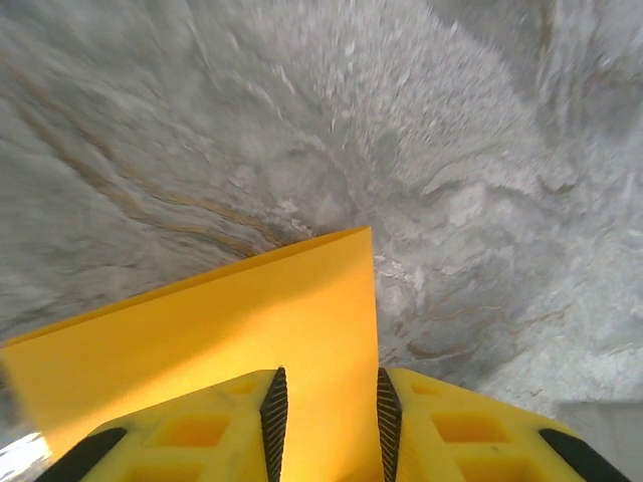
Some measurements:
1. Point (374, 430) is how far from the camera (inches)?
Point (374, 430) sits about 6.0 inches away.
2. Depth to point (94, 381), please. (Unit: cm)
9.0 centimeters, roughly.
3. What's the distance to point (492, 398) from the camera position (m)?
It's 0.207 meters away.
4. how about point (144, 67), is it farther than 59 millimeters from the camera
Yep.
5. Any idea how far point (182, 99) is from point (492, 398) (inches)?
approx 8.0 inches
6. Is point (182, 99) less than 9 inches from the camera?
Yep.
